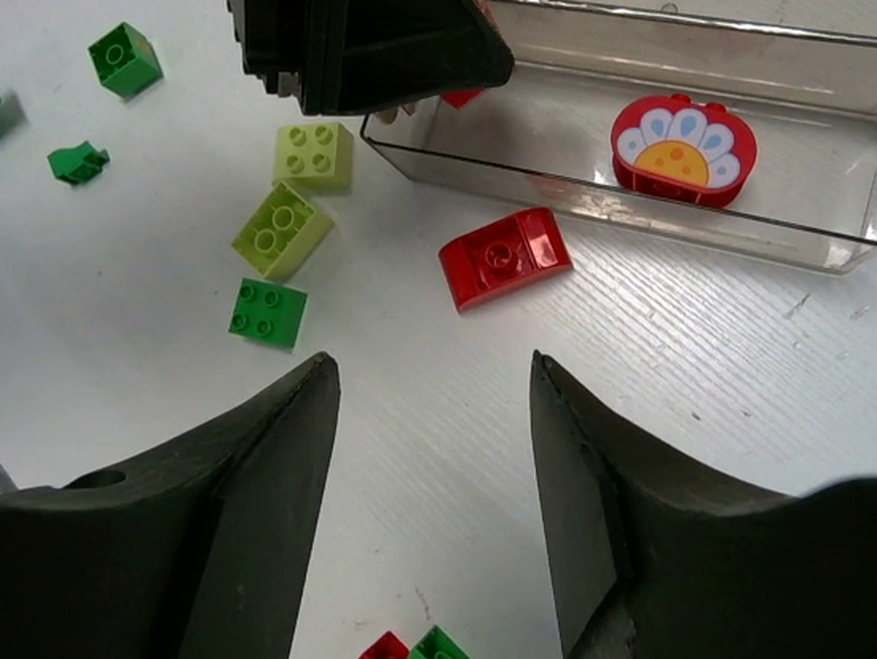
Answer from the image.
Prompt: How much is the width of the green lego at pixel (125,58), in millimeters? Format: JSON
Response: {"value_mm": 40}

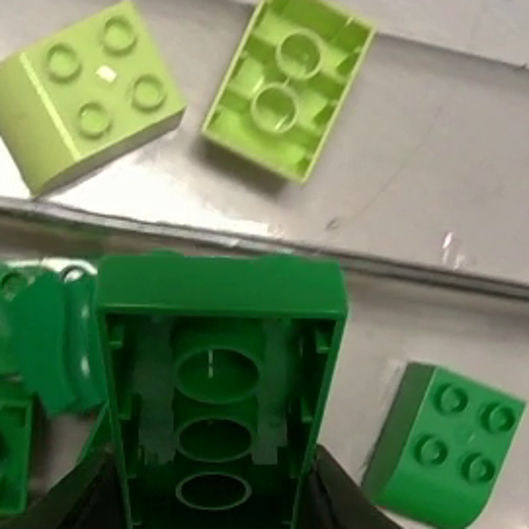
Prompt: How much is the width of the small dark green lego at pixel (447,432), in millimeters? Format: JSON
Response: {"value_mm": 36}

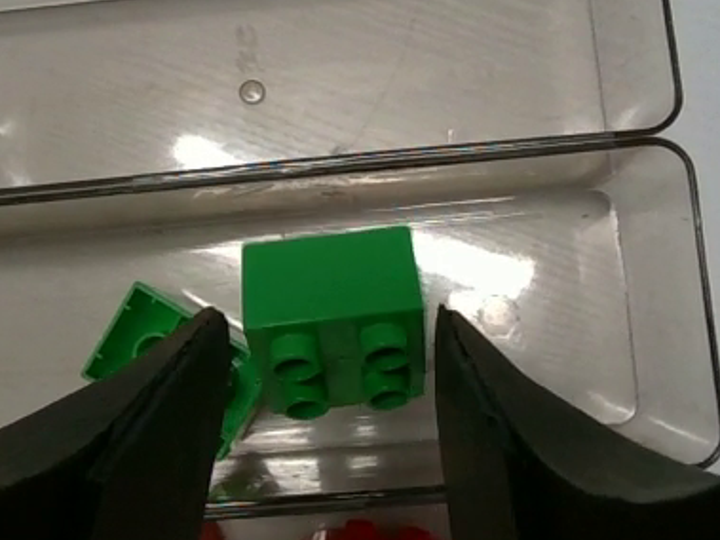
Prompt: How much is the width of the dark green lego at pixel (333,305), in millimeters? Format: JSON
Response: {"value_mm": 34}

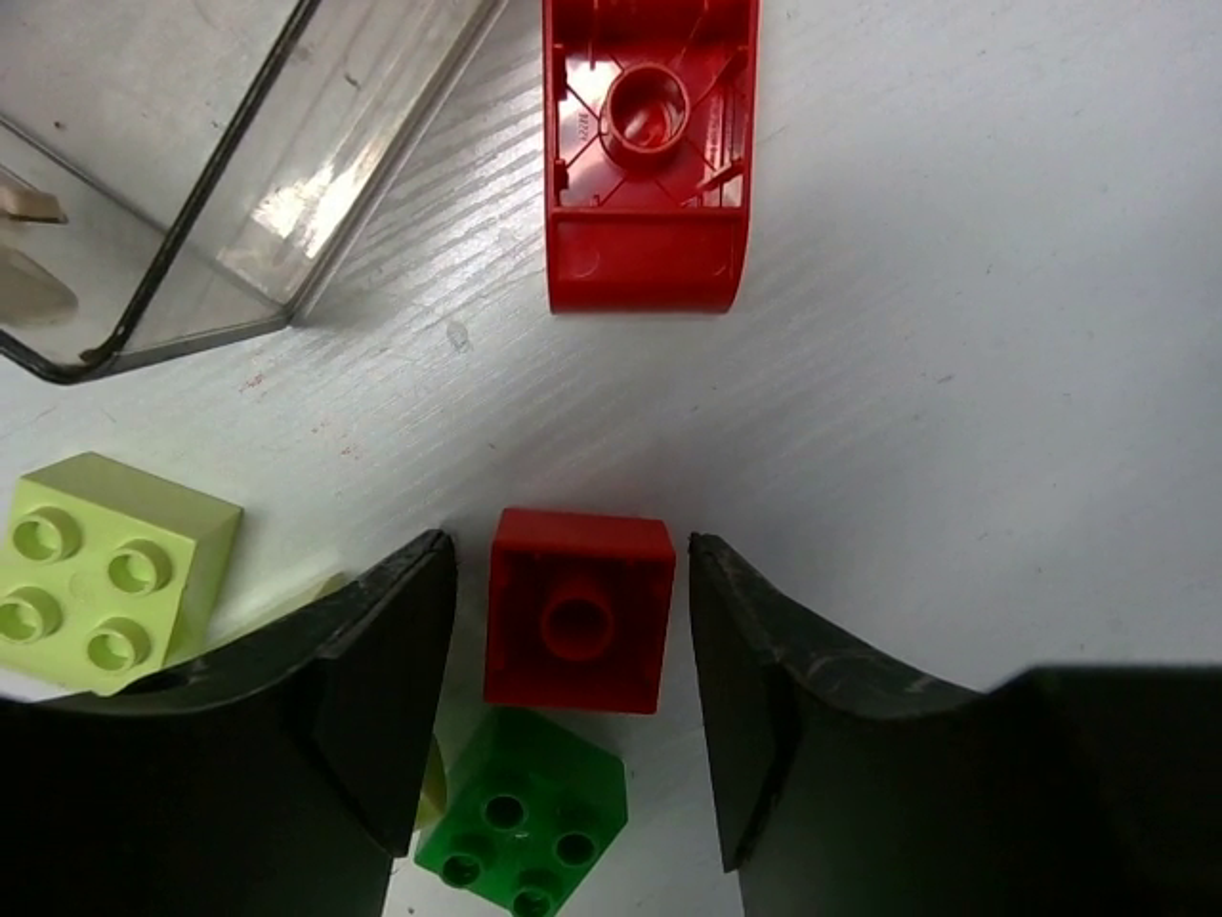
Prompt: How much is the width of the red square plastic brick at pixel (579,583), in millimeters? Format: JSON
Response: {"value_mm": 32}

